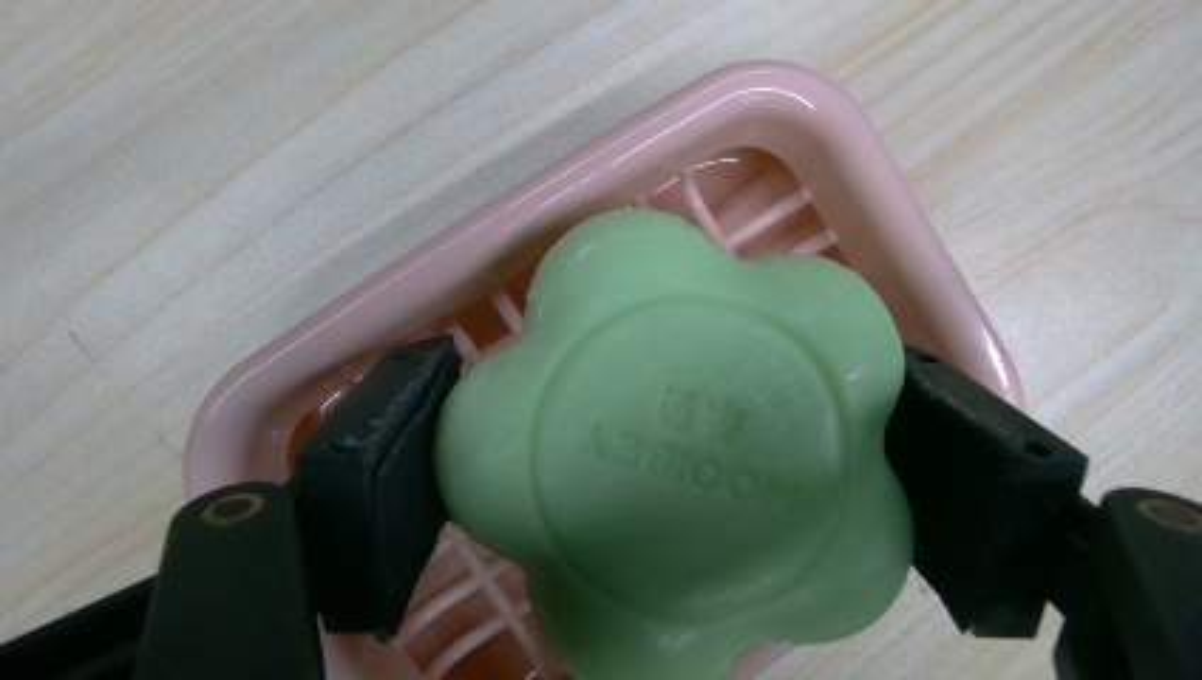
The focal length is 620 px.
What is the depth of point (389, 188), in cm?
12.4
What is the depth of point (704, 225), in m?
0.12
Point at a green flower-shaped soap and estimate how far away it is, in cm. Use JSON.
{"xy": [664, 471], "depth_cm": 7.2}
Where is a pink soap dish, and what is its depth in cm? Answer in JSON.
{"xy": [752, 154], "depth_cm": 11.6}
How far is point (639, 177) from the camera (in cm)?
10.6
